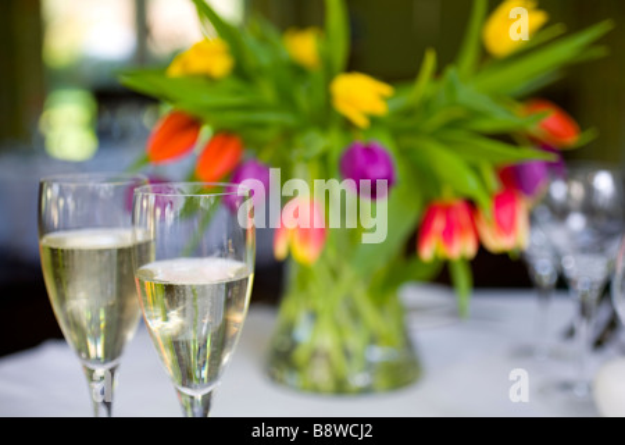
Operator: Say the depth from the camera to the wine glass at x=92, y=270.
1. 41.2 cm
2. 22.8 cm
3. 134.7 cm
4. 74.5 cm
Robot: 4
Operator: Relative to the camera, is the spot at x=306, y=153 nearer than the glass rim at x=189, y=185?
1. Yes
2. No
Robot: 2
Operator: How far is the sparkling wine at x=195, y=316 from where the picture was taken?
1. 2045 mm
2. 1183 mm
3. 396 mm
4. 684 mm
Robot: 4
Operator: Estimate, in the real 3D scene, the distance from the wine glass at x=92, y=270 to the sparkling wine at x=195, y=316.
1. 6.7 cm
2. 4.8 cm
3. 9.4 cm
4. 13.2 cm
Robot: 3
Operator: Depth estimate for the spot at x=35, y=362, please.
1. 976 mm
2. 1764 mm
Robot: 1
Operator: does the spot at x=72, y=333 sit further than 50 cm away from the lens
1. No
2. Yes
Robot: 2
